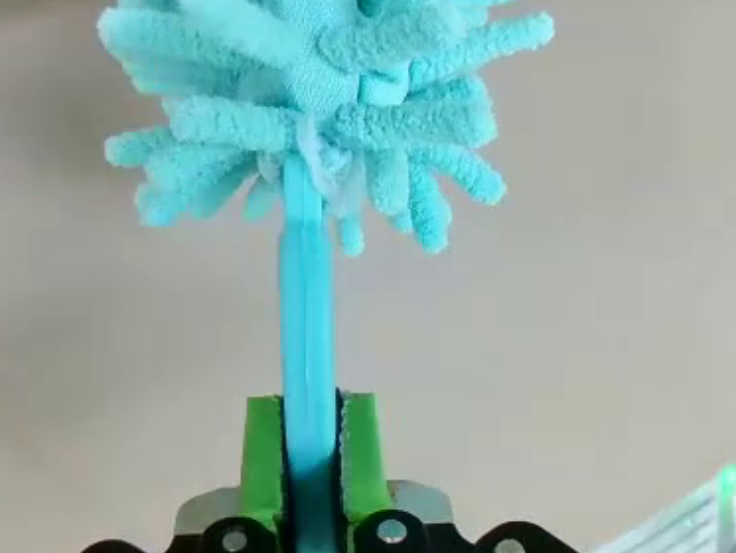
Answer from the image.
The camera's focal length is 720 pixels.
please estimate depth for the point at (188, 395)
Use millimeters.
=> 344 millimeters.
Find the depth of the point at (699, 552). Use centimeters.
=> 74.2 centimeters.
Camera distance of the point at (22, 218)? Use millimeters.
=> 300 millimeters.
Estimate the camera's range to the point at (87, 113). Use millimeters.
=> 305 millimeters.
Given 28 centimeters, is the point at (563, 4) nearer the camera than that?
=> No.
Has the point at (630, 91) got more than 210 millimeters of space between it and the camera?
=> Yes.
